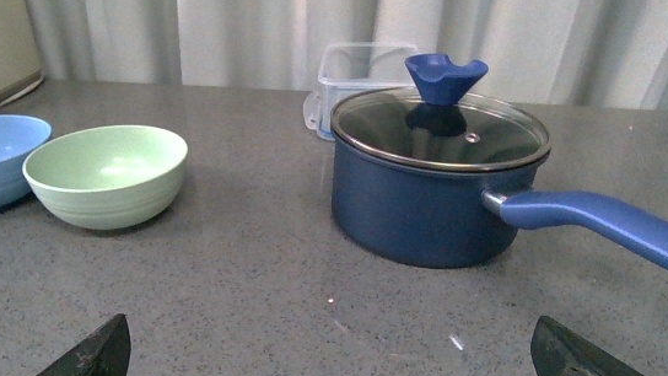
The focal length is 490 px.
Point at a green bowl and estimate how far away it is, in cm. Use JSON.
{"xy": [102, 176], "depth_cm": 47.6}
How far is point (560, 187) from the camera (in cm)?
50.2
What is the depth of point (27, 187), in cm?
44.5
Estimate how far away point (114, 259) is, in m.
0.385
